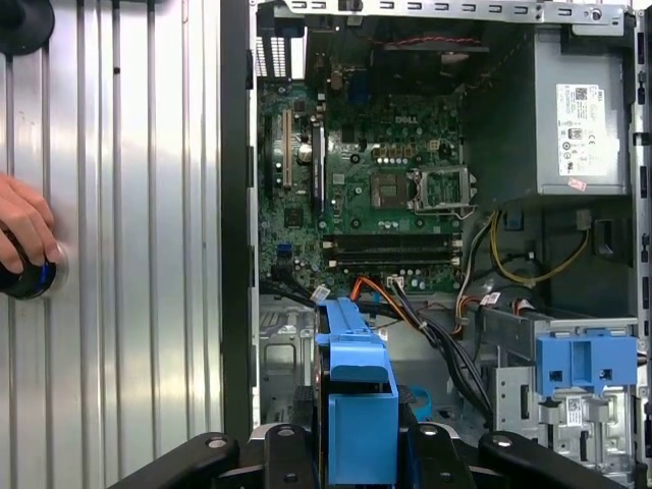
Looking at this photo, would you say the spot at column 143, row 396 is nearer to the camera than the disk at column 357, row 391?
no
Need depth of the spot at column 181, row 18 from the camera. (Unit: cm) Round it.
The camera is 48 cm from the spot at column 181, row 18.
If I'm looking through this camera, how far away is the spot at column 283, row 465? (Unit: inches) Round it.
That's 4 in.
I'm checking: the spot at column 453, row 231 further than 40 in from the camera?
no
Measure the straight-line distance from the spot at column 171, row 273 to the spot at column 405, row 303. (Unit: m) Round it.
About 0.27 m, straight-line.
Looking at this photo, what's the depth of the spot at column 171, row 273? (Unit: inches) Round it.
Close to 19 in.
